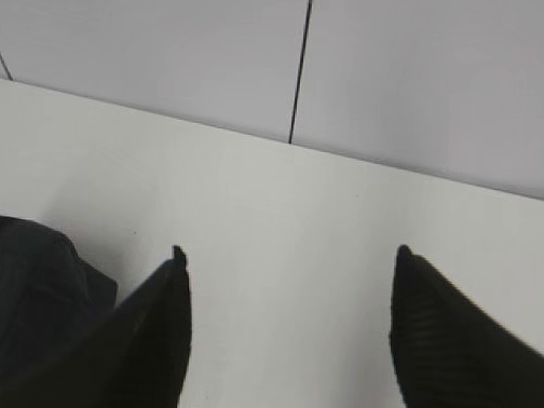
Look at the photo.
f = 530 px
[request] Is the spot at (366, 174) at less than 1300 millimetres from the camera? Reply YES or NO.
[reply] YES
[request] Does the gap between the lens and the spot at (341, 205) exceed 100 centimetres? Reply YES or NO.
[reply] NO
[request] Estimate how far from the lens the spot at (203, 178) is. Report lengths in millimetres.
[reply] About 565 millimetres.
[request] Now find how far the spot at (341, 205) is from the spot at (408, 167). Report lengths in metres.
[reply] Roughly 0.099 metres in a straight line.
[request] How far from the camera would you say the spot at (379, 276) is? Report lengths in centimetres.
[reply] Maybe 51.8 centimetres.
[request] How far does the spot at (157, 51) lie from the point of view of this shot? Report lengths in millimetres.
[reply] Its depth is about 532 millimetres.
